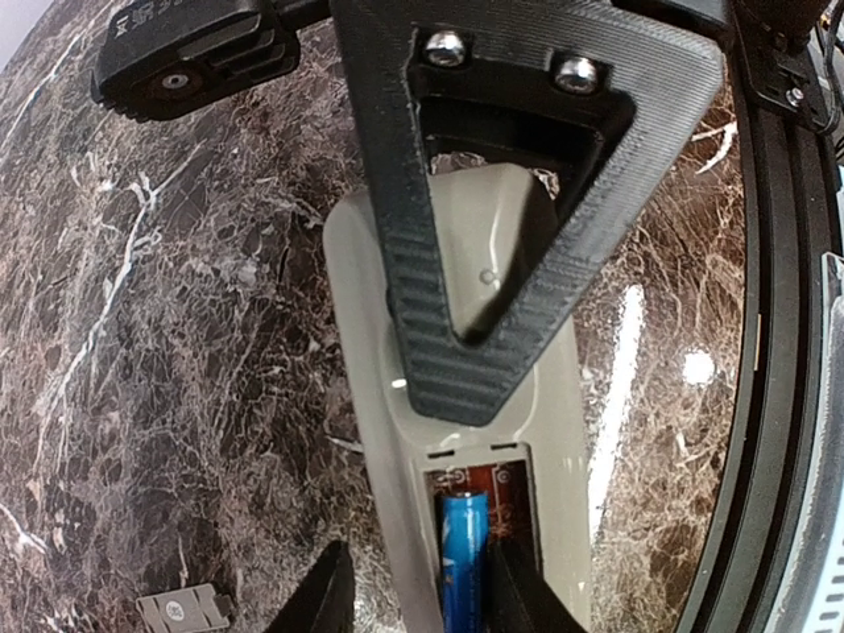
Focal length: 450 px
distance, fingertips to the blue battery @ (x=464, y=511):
1.7 cm
